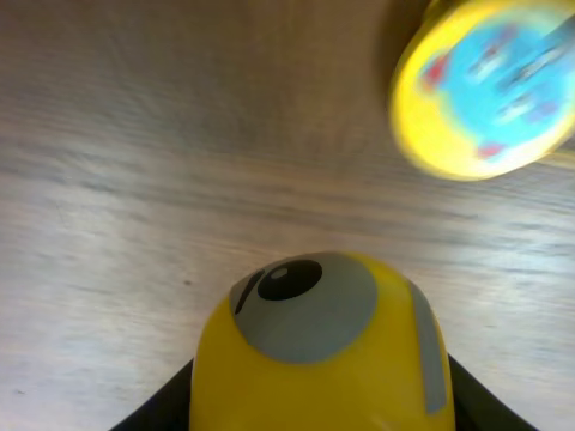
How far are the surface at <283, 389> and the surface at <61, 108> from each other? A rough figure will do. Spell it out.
One hundred seventeen millimetres.
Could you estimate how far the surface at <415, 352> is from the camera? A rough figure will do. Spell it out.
Sixty-eight millimetres.
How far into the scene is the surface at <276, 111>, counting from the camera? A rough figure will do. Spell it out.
One hundred twenty-three millimetres.
